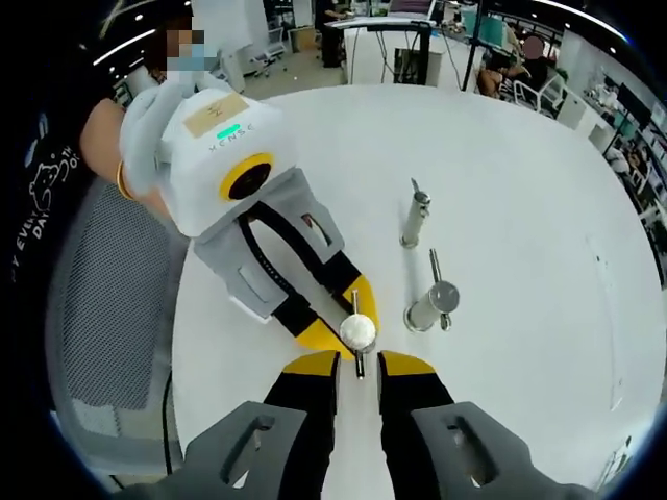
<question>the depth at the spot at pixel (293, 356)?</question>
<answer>163 mm</answer>
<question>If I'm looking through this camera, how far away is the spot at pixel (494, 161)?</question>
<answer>255 mm</answer>
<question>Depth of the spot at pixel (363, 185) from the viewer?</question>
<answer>240 mm</answer>
